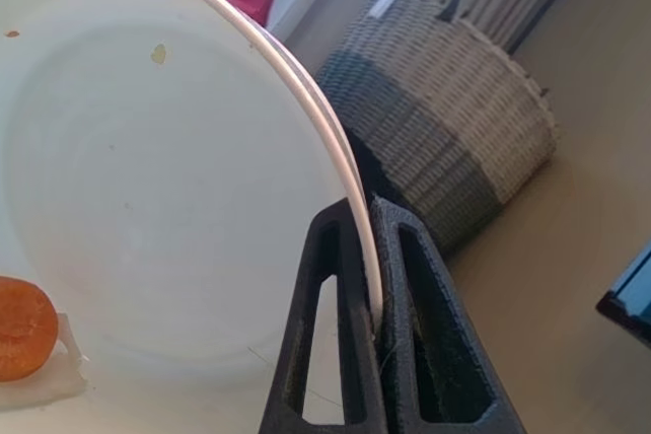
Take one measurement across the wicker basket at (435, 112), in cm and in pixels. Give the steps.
Real span ≈ 40.0 cm
Endpoints: (364, 9), (501, 207)
Apparent span = √((501 - 364)² + (207 - 9)²) = 241 px
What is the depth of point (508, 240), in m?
1.059
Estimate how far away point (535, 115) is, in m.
1.036
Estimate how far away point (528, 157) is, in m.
1.046
